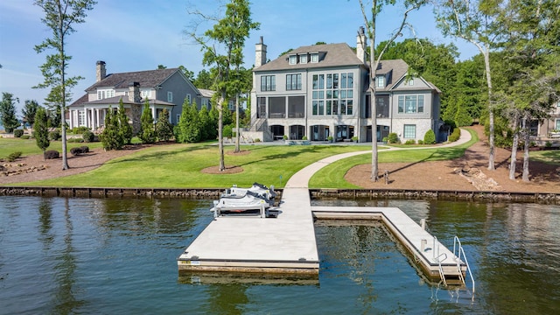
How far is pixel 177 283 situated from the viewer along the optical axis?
13.0 metres

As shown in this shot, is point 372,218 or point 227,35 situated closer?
point 372,218

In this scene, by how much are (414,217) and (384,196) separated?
245 inches

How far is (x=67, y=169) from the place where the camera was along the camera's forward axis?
1396 inches

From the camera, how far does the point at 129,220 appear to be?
21297 millimetres

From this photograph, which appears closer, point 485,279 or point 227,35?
point 485,279

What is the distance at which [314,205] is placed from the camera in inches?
973

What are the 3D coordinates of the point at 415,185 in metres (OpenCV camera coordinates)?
(10.20, 2.14, 29.22)

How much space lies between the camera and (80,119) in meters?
62.2

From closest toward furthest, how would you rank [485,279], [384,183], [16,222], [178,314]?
[178,314] → [485,279] → [16,222] → [384,183]

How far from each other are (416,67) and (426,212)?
12727 mm

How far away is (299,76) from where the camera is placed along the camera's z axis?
180 feet

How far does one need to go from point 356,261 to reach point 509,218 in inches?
475

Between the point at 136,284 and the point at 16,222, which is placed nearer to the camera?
the point at 136,284

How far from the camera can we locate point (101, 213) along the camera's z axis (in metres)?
23.0

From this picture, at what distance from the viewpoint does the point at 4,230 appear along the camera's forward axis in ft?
63.2

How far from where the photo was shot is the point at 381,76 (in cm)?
5166

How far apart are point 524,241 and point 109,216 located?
69.7 feet

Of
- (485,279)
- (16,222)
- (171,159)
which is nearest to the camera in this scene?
(485,279)

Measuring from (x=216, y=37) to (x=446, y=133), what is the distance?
42245mm

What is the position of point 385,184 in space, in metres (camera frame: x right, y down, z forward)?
(8.05, 2.04, 29.59)

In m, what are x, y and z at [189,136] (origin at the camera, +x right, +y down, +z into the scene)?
(-11.70, -2.77, 50.03)

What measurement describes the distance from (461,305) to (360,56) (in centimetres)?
4634
